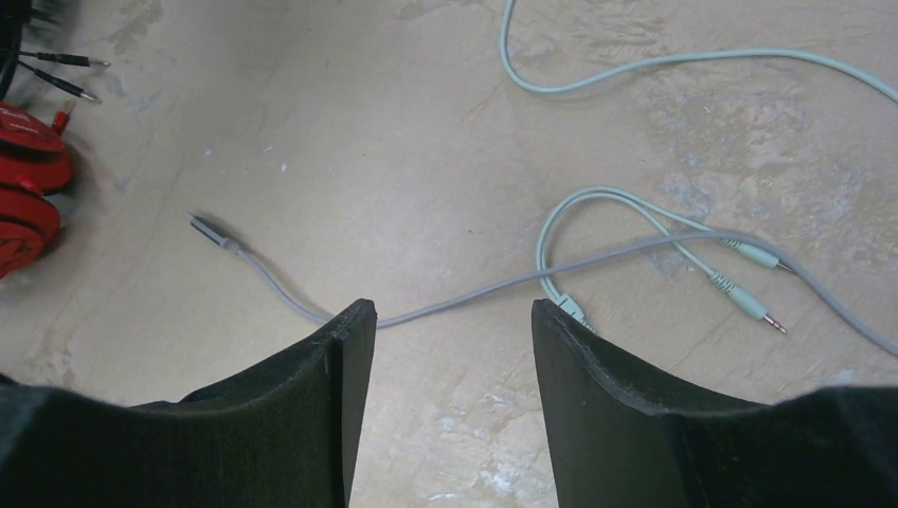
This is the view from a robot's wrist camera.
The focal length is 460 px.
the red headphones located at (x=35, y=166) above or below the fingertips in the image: Above.
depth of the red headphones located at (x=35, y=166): 34 cm.
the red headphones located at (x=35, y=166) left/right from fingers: Left by 32 cm.
